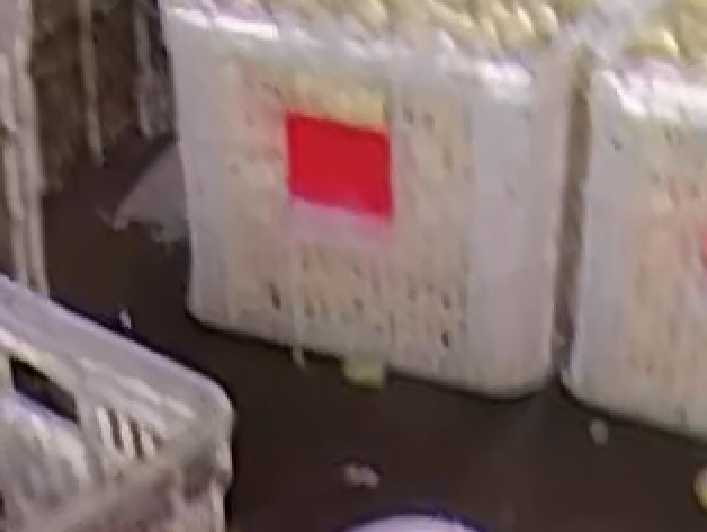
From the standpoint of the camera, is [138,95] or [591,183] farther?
[138,95]

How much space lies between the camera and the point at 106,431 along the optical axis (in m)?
0.976

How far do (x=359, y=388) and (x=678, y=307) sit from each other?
0.285 meters

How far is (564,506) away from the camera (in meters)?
1.362

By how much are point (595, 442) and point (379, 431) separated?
188 millimetres

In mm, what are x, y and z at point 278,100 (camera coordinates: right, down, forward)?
(-58, -129, 1296)

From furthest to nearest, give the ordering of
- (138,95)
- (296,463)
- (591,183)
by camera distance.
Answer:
(138,95) → (296,463) → (591,183)

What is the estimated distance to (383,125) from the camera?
50.98 inches

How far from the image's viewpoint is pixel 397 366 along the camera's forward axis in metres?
1.374

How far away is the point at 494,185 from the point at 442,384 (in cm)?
18.8

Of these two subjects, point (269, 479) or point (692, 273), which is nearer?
point (692, 273)

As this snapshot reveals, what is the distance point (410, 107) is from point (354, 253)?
0.425 ft

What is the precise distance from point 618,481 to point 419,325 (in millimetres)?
210

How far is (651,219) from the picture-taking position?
1.254 meters

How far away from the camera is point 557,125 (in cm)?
123.4

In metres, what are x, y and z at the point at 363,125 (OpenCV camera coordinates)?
(0.008, -0.111, 1.303)

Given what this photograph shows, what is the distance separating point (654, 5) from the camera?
1333 mm

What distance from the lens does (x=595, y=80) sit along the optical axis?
119.2cm

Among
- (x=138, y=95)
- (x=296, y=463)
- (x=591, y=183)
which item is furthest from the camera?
(x=138, y=95)

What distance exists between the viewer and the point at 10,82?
4.310 ft

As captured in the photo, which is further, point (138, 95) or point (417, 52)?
point (138, 95)

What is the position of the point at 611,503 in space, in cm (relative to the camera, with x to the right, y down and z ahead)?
(21.5, 19.8, 135.1)

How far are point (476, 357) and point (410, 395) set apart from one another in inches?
2.64
